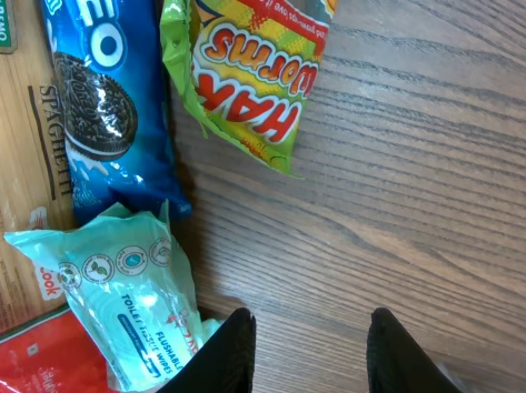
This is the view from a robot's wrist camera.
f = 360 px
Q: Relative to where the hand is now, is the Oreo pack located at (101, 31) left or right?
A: left
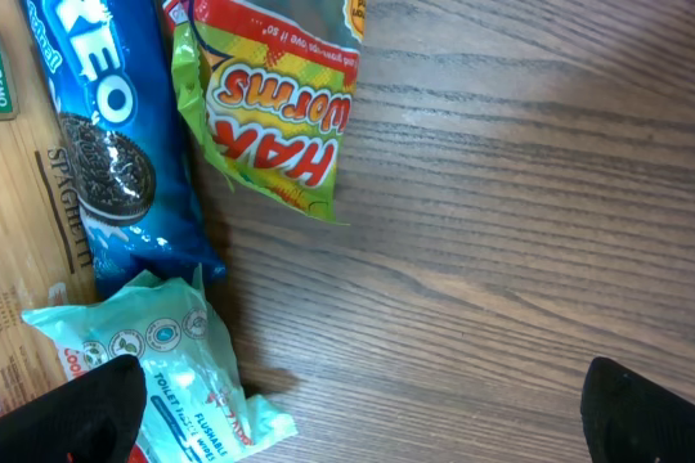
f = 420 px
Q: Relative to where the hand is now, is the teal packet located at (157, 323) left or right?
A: left
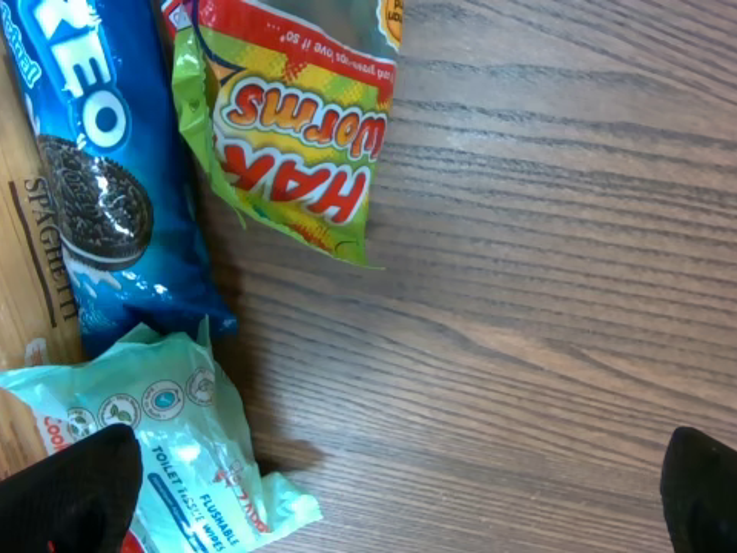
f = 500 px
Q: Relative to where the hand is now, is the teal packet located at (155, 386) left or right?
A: left
